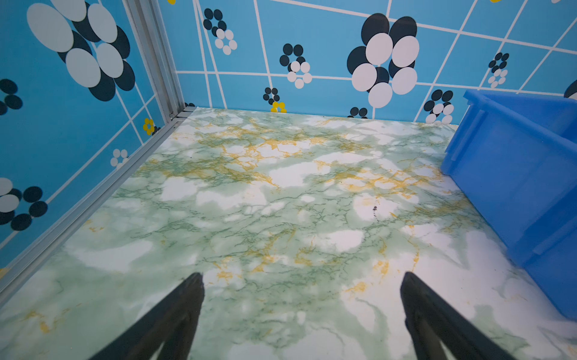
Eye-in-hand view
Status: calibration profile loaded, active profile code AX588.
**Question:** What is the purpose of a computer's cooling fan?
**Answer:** A cooling fan moves air through the computer to carry heat away from its components.

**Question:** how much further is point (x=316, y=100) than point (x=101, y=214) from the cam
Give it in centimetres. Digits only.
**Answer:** 25.4

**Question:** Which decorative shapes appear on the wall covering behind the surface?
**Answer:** Flowers

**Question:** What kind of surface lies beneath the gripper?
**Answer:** It is a marble-patterned surface in white and green with yellowish veins.

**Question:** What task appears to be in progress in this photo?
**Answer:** The gripper appears to be open above a mostly clear surface, but the specific task cannot be determined.

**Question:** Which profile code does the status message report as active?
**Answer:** The status message reports AX588 as the active profile code.

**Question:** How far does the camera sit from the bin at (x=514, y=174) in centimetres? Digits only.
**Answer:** 21.5

